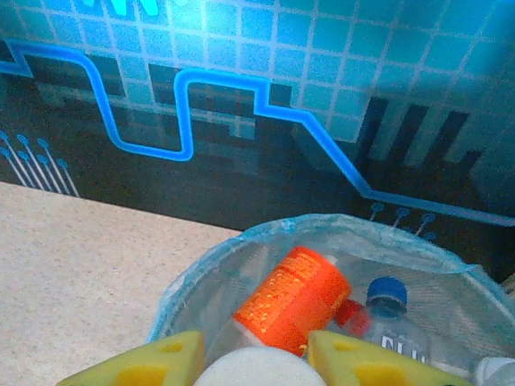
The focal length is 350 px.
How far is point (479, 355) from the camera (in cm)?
25.6
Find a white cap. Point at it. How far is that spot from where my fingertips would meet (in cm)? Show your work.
Where the fingertips would meet: at (259, 347), depth ≈ 9.3 cm
White cap: at (490, 365), depth ≈ 23.8 cm
Forward = object depth − fingertip depth = 23.8 − 9.3 = 14.5 cm
Right of the fingertips ≈ 16.1 cm
Down from the fingertips ≈ 6.7 cm
Total distance = √(forward² + right² + down²) = √(14.5² + 16.1² + 6.7²) = 22.7 cm
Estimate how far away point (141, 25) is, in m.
0.381
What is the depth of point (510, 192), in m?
0.437
